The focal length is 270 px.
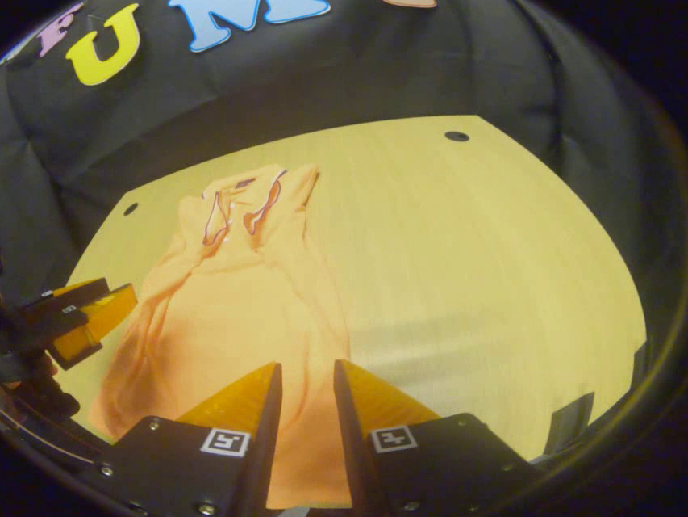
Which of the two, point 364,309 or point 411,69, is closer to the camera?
point 364,309

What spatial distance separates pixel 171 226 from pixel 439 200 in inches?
18.77

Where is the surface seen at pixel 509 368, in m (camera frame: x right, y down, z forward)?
(0.158, 0.113, 0.182)

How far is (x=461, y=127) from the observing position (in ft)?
1.649

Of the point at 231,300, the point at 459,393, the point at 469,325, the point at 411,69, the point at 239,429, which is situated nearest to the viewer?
the point at 239,429

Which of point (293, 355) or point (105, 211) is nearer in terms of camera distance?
point (293, 355)

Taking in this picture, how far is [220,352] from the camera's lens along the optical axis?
23.1cm

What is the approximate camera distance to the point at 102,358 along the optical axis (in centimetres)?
22.4

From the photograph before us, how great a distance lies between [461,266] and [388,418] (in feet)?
0.718

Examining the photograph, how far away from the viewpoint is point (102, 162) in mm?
507

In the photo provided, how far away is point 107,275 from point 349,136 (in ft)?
2.104

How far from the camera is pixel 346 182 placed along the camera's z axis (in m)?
0.410

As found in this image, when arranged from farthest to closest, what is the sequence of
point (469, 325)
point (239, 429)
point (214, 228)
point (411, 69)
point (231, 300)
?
point (411, 69), point (214, 228), point (231, 300), point (469, 325), point (239, 429)

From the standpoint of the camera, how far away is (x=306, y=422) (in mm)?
179

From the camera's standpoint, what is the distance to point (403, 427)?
7.1 cm

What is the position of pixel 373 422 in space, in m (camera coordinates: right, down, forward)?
(0.015, 0.072, 0.082)

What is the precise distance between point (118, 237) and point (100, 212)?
1.430 ft

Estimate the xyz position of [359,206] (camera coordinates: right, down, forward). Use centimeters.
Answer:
(2.3, -8.4, 36.1)

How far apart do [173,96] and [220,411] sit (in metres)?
0.752

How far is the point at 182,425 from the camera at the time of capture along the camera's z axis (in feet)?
0.195

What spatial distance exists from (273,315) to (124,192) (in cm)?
84.9

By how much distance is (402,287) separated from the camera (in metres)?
0.261

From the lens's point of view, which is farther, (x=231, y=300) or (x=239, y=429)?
(x=231, y=300)
